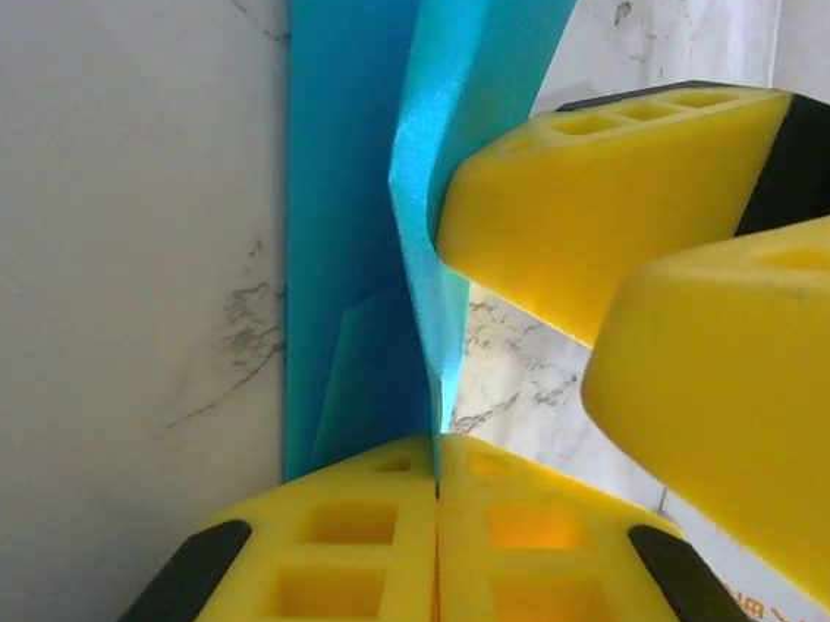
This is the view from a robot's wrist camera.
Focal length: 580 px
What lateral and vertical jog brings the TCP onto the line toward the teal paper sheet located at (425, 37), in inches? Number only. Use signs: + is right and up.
-0.1, +2.5
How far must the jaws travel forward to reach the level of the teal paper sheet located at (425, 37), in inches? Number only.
0.5
